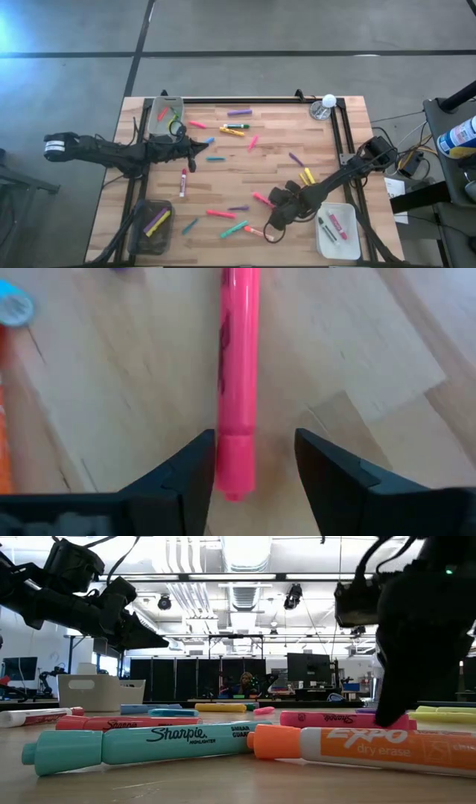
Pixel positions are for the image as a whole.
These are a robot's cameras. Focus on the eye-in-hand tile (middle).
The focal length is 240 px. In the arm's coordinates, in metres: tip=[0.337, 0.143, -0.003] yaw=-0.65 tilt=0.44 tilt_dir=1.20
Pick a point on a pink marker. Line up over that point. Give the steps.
Pink marker: pixel (238, 380)
Where the gripper would land: (260, 439)
Gap right in the picture ≈ -0.009 m
Gap up in the picture ≈ 0.027 m
Picture right, in the arm's axes = (cos(yaw), sin(yaw)) = (cos(-0.65), sin(-0.65)) = (0.796, -0.605)
Picture up, in the arm's axes = (-sin(yaw), cos(yaw)) = (0.605, 0.796)
Move = gap right · picture right + gap up · picture up = -0.009 · (0.796, -0.605) + 0.027 · (0.605, 0.796) = (0.009, 0.027) m
Target = tip + move = (0.337, 0.143) + (0.009, 0.027) = (0.346, 0.170) m
Length of the move = √(0.009² + 0.027²) = 0.028 m
Lined up before moving (within 0.02 m)? 0.028 ≥ 0.02, so no
